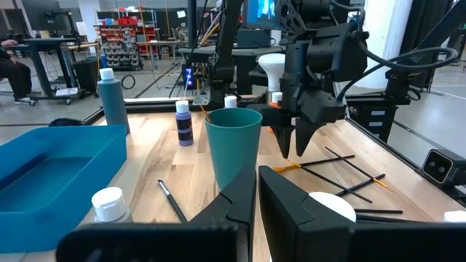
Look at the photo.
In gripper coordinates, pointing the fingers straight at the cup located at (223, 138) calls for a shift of 1 in to the left and 2 in down.
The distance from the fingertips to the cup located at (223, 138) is 8 in.
